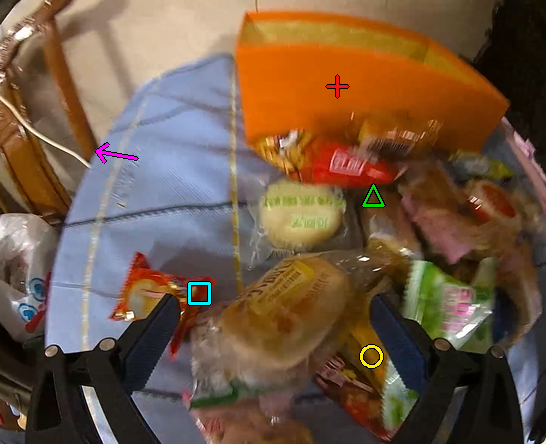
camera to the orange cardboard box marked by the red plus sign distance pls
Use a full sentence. The camera depth at the orange cardboard box marked by the red plus sign is 7.0 inches.
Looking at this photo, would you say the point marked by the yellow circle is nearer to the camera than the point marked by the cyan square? yes
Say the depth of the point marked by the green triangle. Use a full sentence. From the lens, the point marked by the green triangle is about 6.2 inches away.
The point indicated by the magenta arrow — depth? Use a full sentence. By my estimate, the point indicated by the magenta arrow is 9.8 inches from the camera.
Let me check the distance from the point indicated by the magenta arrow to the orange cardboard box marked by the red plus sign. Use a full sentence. The distance separating the point indicated by the magenta arrow and the orange cardboard box marked by the red plus sign is roughly 12.5 inches.
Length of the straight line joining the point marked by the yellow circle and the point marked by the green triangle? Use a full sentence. The Euclidean distance from the point marked by the yellow circle to the point marked by the green triangle measures 4.3 inches.
